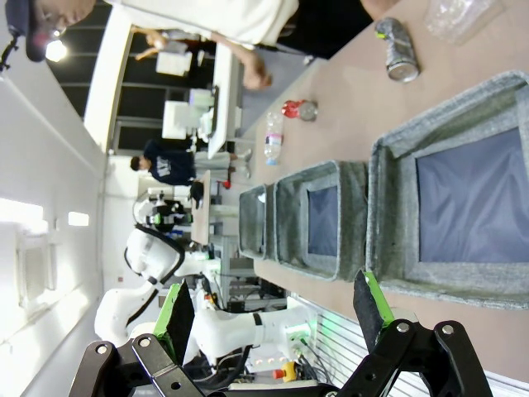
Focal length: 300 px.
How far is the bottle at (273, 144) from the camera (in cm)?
98.1
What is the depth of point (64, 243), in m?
3.288
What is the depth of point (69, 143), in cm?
344.5
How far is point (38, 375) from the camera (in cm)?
188.7
